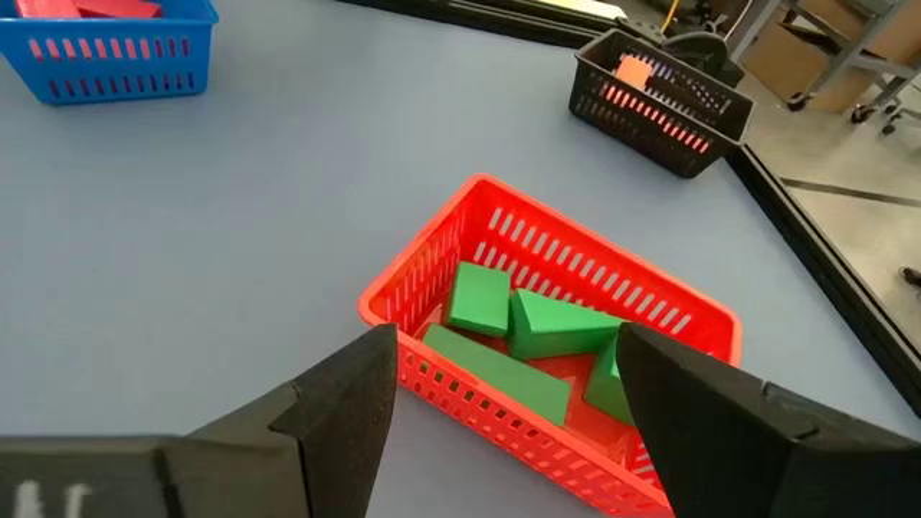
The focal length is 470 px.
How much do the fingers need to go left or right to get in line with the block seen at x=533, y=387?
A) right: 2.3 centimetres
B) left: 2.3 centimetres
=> A) right: 2.3 centimetres
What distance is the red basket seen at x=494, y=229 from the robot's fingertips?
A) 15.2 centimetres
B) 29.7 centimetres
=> A) 15.2 centimetres
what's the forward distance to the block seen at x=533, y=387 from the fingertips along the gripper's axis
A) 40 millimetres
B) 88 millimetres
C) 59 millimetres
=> B) 88 millimetres
